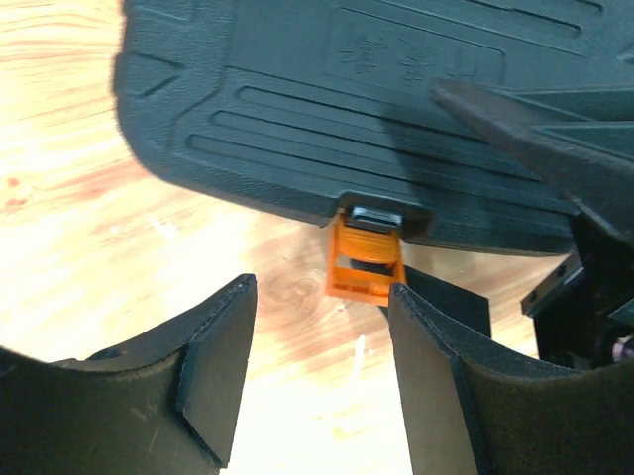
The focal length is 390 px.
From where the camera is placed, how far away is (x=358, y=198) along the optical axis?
0.547 feet

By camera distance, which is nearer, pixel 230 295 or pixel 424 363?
pixel 424 363

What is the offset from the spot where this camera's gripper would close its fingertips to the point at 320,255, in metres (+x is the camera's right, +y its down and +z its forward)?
(-0.001, -0.010, 0.082)

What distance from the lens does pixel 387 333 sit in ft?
0.782

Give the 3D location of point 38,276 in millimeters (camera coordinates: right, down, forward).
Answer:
(-159, 20, 214)

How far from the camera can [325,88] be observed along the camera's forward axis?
162 mm

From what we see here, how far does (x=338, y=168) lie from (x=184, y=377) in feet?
0.360

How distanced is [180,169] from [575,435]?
15.3 centimetres

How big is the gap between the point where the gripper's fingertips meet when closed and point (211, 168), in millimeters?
66

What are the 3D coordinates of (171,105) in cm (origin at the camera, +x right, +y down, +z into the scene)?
(-6.1, -5.5, 15.5)

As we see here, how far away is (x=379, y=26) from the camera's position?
16.3 cm

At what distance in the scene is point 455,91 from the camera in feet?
0.420

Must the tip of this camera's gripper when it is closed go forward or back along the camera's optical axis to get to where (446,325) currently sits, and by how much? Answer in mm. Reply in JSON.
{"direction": "back", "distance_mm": 51}

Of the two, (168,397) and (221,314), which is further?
(221,314)

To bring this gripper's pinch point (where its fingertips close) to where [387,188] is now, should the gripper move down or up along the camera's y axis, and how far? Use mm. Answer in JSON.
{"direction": "up", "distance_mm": 41}

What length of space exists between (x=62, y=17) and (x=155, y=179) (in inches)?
3.92

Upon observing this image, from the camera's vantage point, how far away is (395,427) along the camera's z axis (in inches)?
9.40

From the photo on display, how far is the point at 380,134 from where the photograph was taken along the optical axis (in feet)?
0.541

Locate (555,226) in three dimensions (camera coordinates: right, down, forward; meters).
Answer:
(0.107, -0.007, 0.177)

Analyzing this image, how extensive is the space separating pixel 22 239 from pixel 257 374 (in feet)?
0.498

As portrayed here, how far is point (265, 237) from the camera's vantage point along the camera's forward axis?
227 millimetres

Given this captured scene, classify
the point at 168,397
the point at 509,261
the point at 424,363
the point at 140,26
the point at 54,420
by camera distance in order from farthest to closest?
the point at 509,261
the point at 140,26
the point at 424,363
the point at 168,397
the point at 54,420

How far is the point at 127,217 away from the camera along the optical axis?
0.218m

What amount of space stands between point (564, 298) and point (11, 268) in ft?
0.929

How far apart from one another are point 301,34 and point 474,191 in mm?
100

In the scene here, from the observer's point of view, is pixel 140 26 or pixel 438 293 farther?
pixel 438 293

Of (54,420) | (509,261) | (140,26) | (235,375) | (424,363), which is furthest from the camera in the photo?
(509,261)
